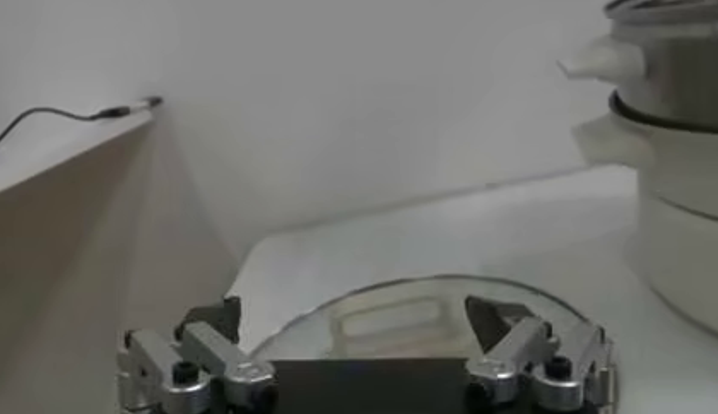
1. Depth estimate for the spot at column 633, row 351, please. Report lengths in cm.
39.2
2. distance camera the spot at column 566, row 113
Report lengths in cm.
70.8
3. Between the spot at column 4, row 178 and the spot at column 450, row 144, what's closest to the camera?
spot at column 4, row 178
